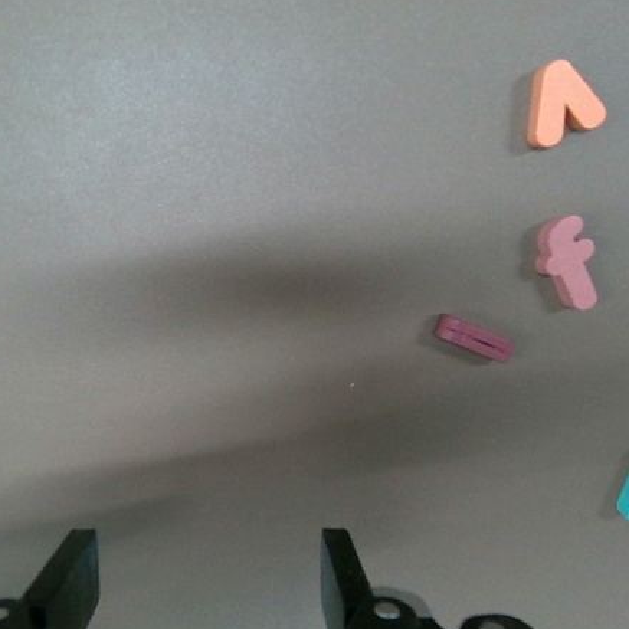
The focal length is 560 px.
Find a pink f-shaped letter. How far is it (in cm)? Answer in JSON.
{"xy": [563, 256], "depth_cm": 18.7}
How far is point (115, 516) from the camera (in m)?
0.21
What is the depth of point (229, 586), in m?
0.22
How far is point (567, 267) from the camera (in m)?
0.19
